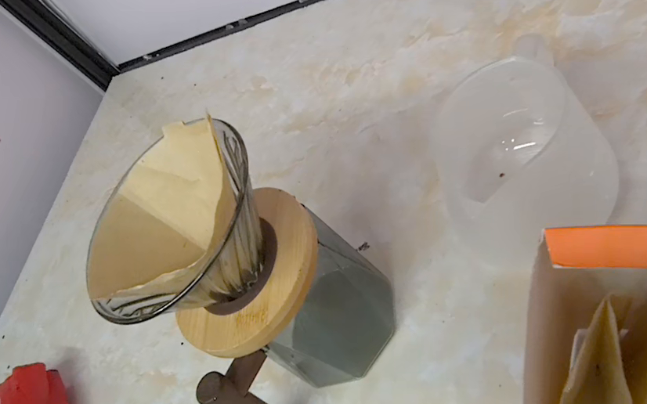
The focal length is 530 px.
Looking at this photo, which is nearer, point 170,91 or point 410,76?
point 410,76

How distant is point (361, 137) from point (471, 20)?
0.131 metres

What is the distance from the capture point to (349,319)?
12.68 inches

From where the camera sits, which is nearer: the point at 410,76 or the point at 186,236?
the point at 186,236

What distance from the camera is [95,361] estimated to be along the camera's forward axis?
52.7cm

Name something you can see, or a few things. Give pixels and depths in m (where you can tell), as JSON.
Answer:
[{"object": "grey jug", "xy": [344, 327], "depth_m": 0.320}, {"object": "orange box", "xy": [617, 247], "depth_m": 0.188}, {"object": "glass dripper", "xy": [240, 229]}]

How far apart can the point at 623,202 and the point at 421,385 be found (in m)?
0.162

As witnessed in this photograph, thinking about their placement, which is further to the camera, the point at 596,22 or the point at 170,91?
the point at 170,91

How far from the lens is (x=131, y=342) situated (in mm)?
508

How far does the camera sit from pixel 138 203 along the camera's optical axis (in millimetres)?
308

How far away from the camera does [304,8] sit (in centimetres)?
63.2

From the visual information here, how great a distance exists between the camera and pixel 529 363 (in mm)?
191

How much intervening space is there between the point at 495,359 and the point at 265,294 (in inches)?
5.61

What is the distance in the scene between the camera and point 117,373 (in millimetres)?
500

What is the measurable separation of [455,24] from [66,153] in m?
0.634

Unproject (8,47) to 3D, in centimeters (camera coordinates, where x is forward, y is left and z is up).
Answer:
(80.0, 44.4, 19.8)

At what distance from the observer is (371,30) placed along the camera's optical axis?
539 millimetres

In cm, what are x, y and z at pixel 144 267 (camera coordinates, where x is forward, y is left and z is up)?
(29.3, 9.8, -3.5)
